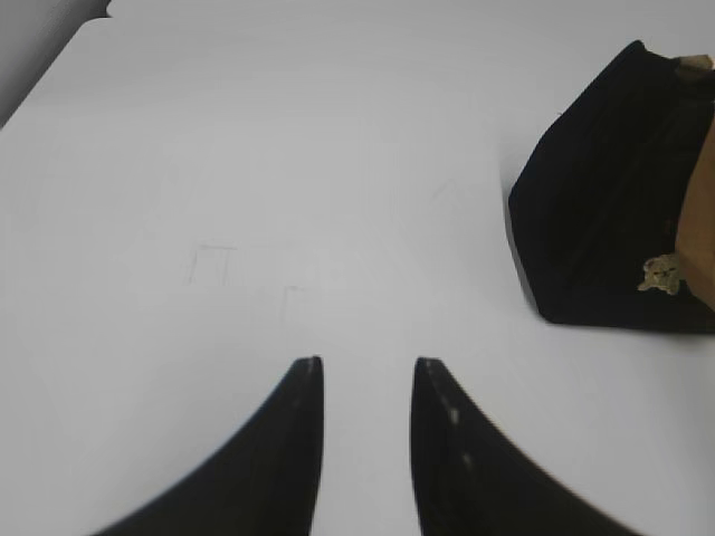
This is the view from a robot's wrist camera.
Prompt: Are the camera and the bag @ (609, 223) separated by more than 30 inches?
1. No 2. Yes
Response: 1

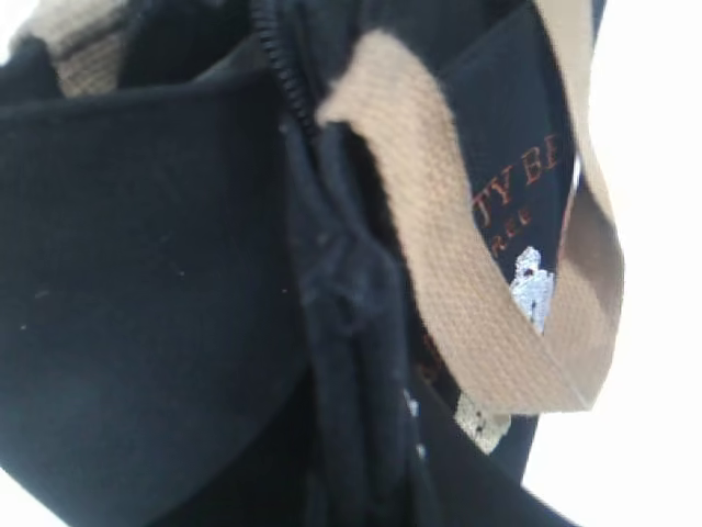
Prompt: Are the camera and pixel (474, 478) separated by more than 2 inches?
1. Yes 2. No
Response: 1

